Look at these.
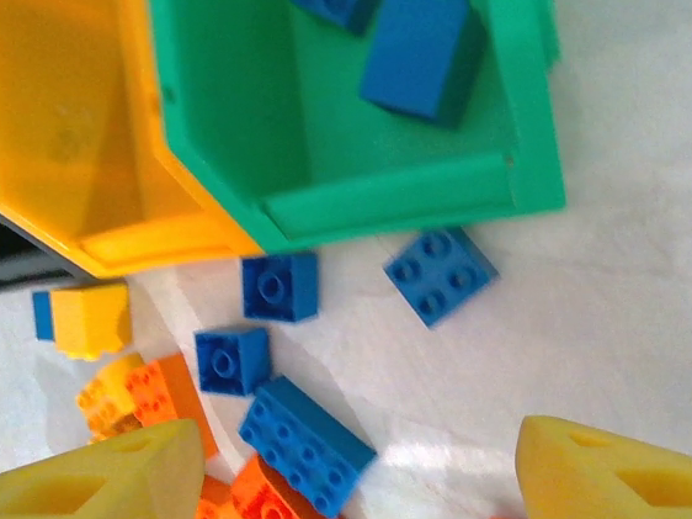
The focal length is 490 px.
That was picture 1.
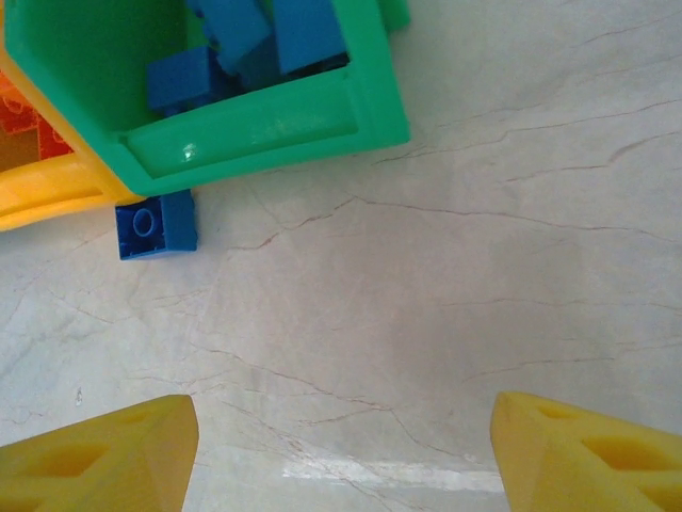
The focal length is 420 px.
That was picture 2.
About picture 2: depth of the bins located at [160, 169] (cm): 16.4
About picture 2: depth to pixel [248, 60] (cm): 15.7
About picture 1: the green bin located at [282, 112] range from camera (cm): 21.3
